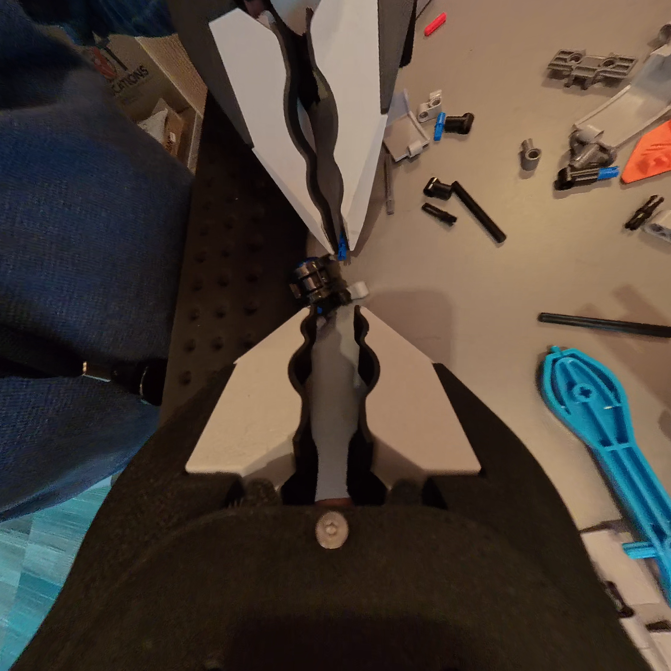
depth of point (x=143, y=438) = 230 mm
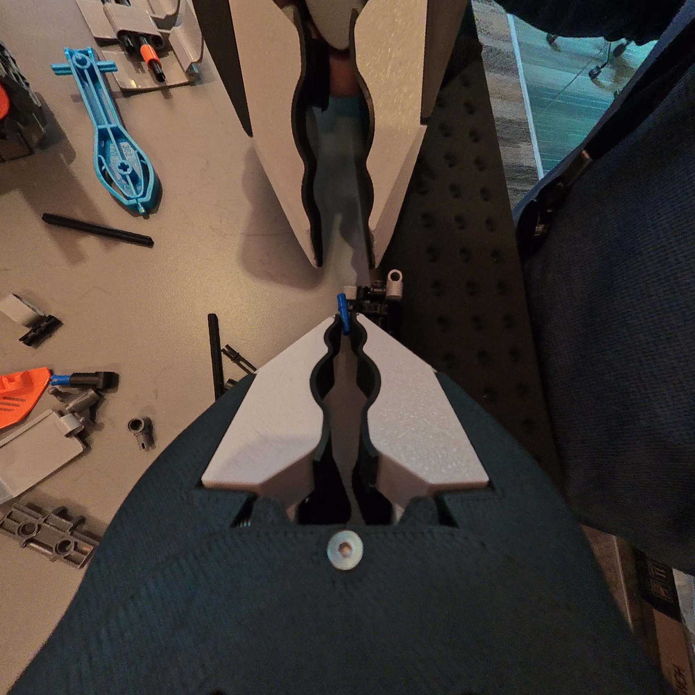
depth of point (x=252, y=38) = 107 mm
